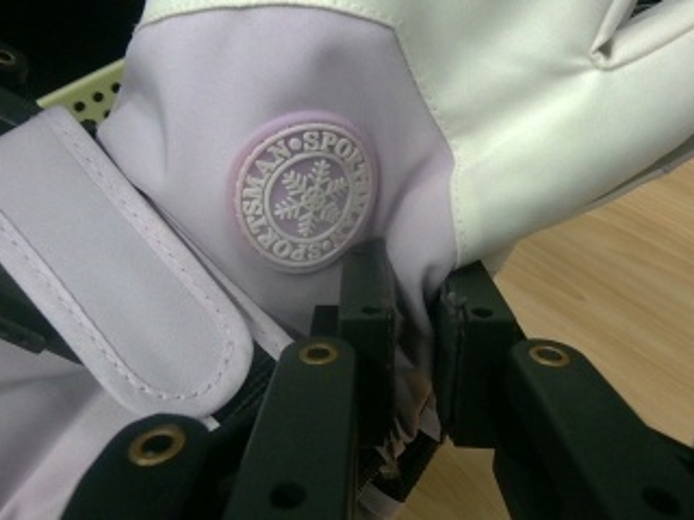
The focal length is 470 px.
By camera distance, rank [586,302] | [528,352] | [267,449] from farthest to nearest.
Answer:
[586,302]
[528,352]
[267,449]

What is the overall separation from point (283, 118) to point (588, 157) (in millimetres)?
55

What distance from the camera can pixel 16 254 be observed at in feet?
0.24

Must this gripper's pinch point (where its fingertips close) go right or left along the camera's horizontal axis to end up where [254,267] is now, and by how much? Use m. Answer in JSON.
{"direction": "left", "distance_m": 0.029}

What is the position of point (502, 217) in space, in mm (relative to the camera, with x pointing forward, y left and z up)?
(88, -29, 8)

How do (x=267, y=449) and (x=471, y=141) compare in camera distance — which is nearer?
(x=267, y=449)

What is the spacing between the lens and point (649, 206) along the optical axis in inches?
13.08

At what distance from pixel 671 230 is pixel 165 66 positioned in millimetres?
350

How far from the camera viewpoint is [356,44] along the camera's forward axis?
0.08 meters

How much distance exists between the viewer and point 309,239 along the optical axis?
0.289ft

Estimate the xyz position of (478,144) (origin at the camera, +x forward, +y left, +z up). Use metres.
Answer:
(0.085, -0.024, 0.021)

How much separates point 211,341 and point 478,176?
0.179ft

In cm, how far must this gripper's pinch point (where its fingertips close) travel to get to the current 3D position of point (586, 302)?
22.8

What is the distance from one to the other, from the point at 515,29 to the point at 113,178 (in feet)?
0.24

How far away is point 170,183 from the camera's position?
0.270 ft

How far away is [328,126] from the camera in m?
0.08

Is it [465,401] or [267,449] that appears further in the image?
[465,401]

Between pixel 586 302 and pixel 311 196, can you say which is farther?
pixel 586 302

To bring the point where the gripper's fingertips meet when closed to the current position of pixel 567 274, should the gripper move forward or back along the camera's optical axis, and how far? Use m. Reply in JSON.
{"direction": "forward", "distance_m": 0.193}

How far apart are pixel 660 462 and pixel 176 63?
0.09 metres

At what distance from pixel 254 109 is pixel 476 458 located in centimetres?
22.6

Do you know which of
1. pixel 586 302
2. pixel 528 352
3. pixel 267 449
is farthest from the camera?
pixel 586 302

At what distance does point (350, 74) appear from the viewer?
3.06 inches

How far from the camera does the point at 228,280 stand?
0.09 metres

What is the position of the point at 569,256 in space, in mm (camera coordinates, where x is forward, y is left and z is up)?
(313, -150, 2)

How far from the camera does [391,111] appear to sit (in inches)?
3.25

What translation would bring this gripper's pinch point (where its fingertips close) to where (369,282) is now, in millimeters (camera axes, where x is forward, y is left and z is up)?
(-30, 8, 2)
